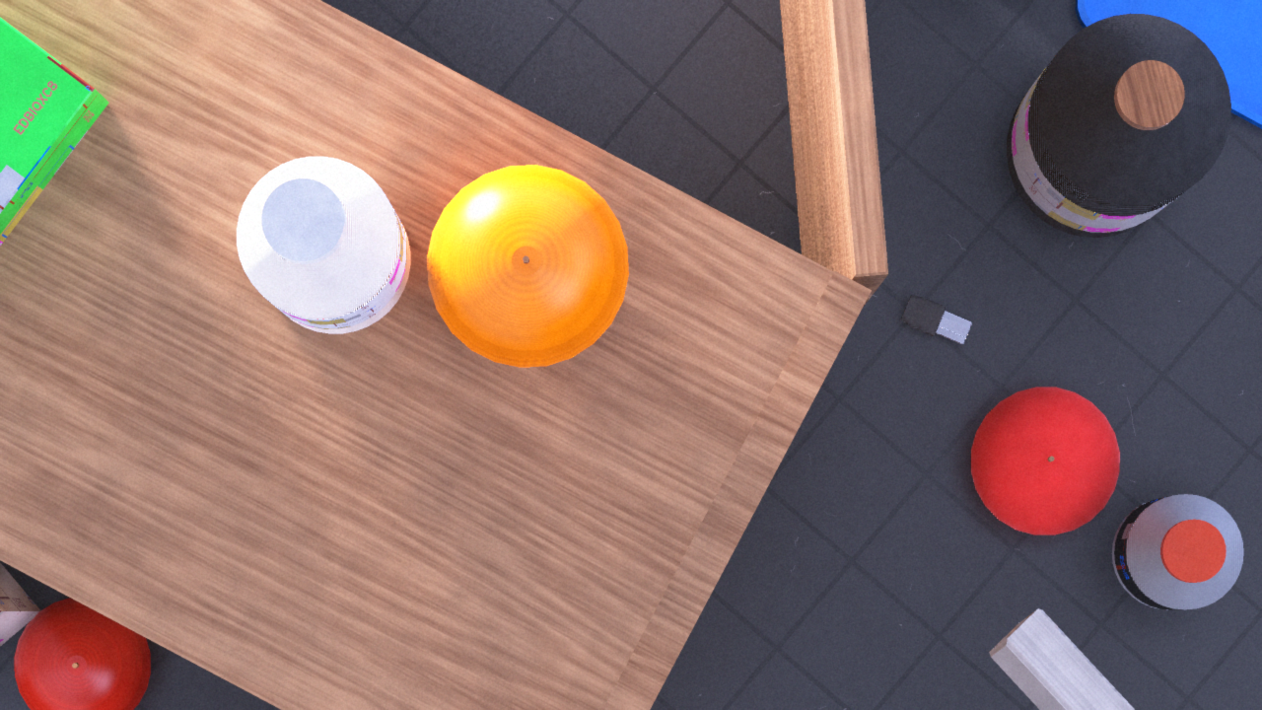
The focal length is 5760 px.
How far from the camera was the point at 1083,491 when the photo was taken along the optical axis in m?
2.803

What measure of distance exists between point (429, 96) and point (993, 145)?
0.629m

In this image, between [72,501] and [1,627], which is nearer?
[72,501]

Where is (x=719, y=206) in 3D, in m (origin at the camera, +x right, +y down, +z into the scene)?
(0.044, -0.074, 2.871)

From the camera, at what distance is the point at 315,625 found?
7.517 ft

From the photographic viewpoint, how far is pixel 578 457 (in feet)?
7.527

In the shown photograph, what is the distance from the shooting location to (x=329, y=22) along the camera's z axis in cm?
230.2

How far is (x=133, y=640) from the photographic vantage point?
2815 mm

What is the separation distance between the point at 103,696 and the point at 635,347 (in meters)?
0.594

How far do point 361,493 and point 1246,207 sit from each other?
72.2 cm

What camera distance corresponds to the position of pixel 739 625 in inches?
112.68

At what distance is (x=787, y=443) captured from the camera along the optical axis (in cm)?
229.4

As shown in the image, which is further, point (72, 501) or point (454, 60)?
point (454, 60)

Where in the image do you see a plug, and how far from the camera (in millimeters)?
(935, 319), 2857 millimeters

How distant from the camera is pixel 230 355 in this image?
90.39 inches

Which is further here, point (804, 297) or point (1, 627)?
point (1, 627)

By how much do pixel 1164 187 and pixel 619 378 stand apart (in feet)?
1.393

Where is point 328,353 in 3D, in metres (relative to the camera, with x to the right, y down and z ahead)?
(-0.120, -0.001, 2.296)
